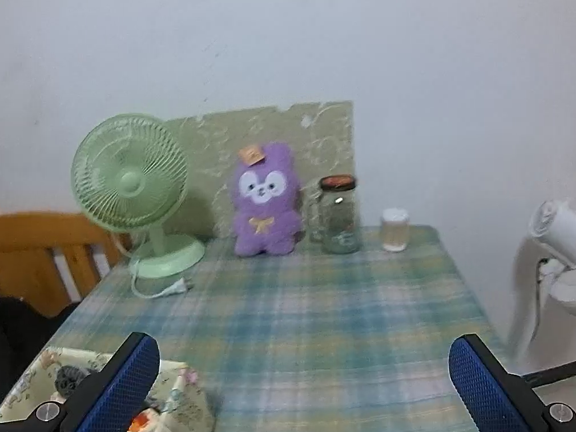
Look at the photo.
If the green desk fan were shoved straight toward the purple plush toy, which way would it slide in the camera's view, right or left?
Right.

Which side of centre would the green desk fan appear on in a copy of this photo wrongly mirrored left-to-right twice, left or right?
Left.

